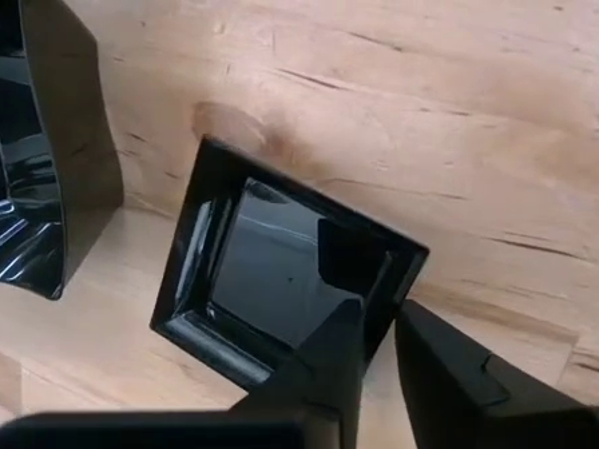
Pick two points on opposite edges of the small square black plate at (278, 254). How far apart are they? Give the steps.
Actual size ≈ 5.9 cm
Edges: (224, 374), (317, 192)
Apparent size = √((317 − 224)² + (374 − 192)²) = 204 px
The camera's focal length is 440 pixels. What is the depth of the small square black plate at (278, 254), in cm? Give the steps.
Distance from the camera = focal length × actual size ÷ apparent size = 440 × 5.9 ÷ 204 = 12.7 cm
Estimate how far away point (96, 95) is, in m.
0.130
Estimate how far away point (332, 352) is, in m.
0.075
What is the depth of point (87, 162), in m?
0.119
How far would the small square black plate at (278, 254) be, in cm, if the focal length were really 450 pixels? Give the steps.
Distance from the camera = focal length × actual size ÷ apparent size = 450 × 5.9 ÷ 204 = 13.0 cm
